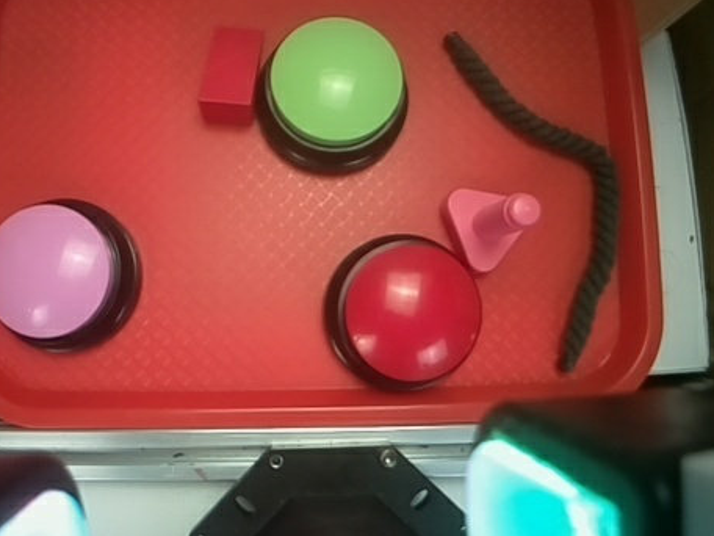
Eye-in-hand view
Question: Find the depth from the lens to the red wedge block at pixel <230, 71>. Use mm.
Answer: 291 mm

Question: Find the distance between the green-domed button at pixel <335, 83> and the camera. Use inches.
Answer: 11.1 in

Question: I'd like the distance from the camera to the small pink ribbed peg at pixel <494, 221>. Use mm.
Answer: 288 mm

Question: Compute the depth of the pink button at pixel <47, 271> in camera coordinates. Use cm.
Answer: 24.7 cm

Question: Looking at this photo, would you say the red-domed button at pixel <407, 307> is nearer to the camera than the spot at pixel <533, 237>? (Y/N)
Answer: Y

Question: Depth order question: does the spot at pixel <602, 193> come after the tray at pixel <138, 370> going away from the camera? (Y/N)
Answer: Y

